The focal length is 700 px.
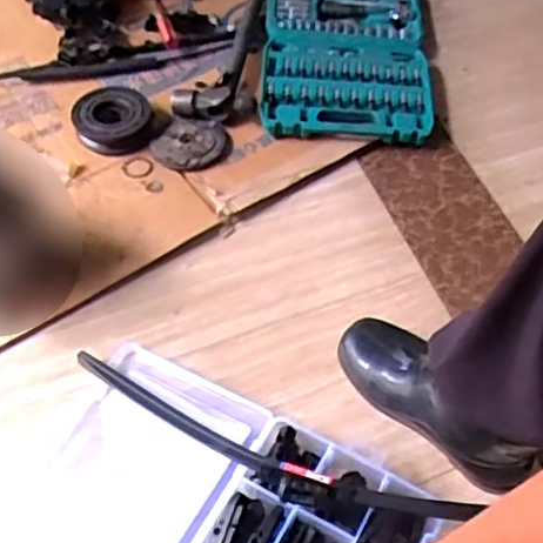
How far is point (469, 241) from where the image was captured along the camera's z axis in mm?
925

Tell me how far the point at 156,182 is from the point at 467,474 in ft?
1.778

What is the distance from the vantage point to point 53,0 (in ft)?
3.570

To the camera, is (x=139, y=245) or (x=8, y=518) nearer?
(x=8, y=518)

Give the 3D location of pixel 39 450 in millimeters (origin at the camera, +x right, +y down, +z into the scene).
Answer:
(-244, 191, 781)

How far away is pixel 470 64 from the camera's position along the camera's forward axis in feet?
3.648

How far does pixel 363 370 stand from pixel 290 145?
0.366m

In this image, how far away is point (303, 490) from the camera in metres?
0.653

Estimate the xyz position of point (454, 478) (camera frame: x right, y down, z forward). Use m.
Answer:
(0.198, 0.224, 0.738)

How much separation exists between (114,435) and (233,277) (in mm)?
236

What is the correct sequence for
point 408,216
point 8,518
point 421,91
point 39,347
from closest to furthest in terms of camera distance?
point 8,518 → point 39,347 → point 408,216 → point 421,91

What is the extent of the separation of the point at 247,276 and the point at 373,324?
0.588 ft

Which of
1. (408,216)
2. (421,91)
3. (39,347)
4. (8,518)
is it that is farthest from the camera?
(421,91)

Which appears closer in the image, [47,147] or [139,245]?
[139,245]

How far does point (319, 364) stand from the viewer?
0.815m

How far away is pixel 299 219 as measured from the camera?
36.81 inches

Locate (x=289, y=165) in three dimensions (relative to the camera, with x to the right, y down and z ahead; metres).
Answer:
(0.027, -0.147, 0.968)

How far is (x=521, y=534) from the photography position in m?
0.297

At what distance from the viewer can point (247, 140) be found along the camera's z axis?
3.272 feet

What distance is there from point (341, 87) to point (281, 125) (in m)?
0.119

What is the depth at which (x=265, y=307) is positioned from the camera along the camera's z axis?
0.869m

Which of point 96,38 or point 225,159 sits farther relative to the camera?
point 96,38

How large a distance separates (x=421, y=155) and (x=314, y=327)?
1.055ft
